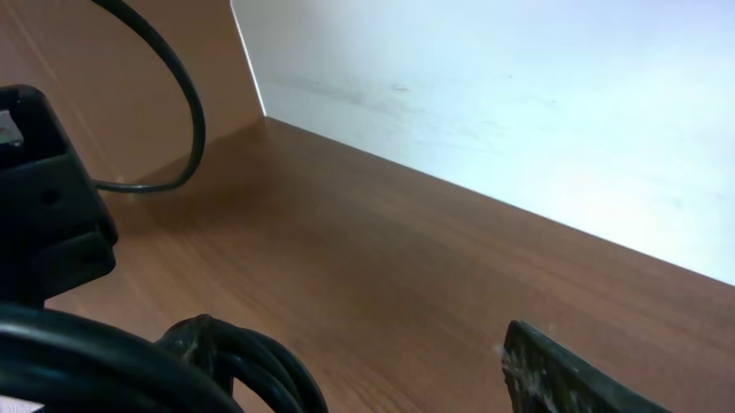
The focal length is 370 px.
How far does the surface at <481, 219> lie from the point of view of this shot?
64.3 centimetres or so.
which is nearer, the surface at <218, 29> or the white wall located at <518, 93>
The white wall located at <518, 93> is nearer the lens.
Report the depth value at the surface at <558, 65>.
Approximately 49.1 centimetres.
